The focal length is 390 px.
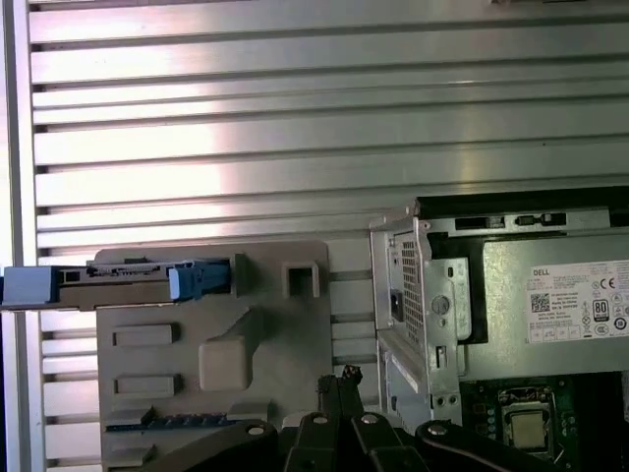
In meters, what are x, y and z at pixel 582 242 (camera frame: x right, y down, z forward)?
(0.150, 0.001, 0.214)

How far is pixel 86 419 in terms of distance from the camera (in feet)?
1.193

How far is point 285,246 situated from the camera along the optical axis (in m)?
0.366

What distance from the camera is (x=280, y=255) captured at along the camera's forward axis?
36.6 centimetres

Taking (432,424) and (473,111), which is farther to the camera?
(473,111)

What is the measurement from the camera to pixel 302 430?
110 millimetres

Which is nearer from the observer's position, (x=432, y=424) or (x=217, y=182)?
(x=432, y=424)

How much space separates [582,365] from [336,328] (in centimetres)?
20.0

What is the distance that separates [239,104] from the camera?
1.222 ft

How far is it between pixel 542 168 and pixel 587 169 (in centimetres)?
4.5

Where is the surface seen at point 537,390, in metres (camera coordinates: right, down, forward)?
(0.203, 0.136, 0.350)

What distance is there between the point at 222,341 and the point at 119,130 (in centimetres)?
25.7

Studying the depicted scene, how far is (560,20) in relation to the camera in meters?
0.378

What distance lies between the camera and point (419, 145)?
37.4 cm

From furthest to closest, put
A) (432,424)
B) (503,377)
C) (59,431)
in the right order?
1. (59,431)
2. (503,377)
3. (432,424)

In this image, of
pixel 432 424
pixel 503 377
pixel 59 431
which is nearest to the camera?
pixel 432 424

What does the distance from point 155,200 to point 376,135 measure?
0.220 m

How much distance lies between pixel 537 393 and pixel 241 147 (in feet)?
1.163

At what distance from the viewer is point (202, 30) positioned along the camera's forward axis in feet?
1.224

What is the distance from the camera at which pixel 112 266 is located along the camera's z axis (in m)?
0.218

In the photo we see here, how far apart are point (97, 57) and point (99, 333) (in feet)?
0.866

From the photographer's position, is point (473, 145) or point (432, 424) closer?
point (432, 424)

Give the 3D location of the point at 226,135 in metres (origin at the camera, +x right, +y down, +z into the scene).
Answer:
(-0.083, -0.101, 0.372)
